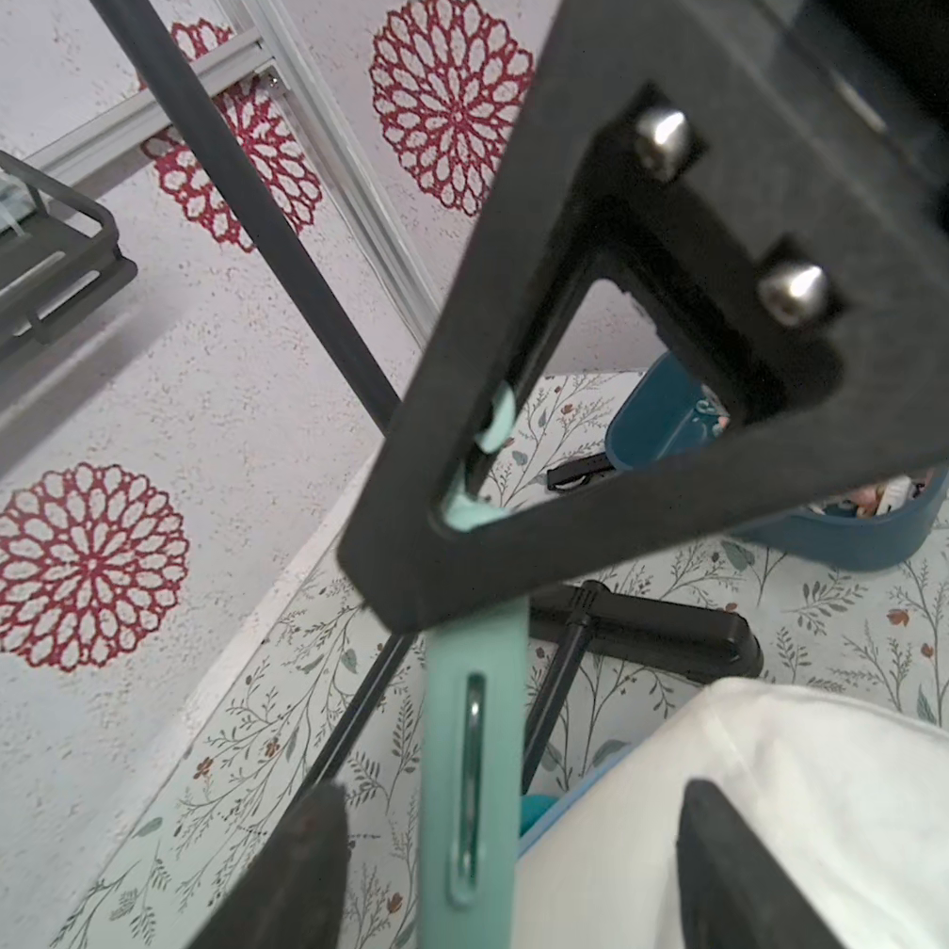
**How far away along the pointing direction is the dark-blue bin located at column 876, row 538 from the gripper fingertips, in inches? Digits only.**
10.5

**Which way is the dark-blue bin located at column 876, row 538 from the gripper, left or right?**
right

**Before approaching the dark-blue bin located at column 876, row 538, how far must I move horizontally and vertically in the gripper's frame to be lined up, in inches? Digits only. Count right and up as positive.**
8.6, -5.2

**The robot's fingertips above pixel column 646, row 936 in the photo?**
yes

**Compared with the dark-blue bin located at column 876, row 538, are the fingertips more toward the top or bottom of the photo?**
bottom

